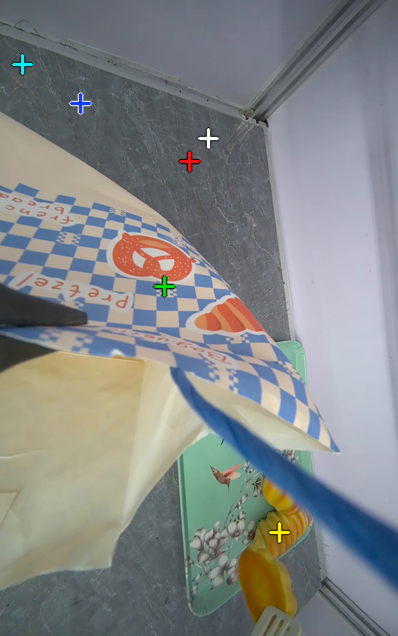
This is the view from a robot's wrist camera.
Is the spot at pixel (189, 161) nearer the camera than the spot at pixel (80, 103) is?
No.
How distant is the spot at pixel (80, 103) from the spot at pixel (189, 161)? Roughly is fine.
165 millimetres.
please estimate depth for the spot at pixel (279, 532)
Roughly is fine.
425 millimetres.
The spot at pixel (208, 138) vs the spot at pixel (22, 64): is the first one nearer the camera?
No.
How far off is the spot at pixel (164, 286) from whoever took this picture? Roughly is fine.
138 millimetres.
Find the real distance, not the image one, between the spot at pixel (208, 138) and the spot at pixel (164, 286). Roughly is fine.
435 millimetres.
